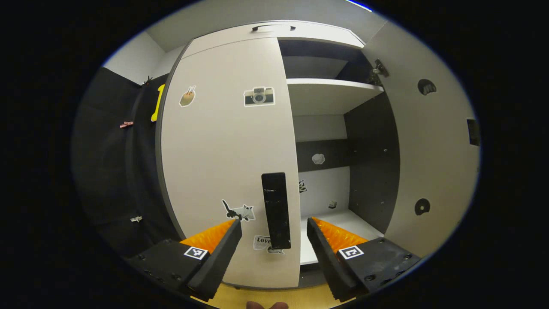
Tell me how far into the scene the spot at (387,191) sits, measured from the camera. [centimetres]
26 centimetres
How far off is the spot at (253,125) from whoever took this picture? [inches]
8 inches
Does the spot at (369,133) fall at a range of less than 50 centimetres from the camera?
Yes
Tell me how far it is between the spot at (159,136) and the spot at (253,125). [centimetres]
20 centimetres
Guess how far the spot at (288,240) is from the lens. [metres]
0.17 metres
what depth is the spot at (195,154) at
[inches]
8 inches
